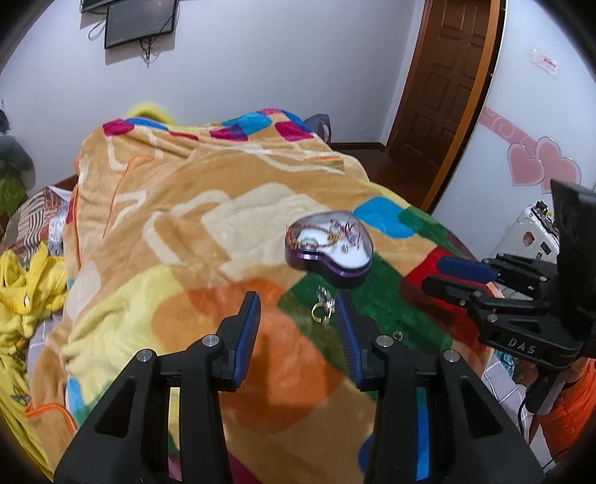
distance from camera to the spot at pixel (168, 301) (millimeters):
171
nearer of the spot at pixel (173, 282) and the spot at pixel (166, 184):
spot at pixel (173, 282)
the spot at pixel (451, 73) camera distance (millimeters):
1130
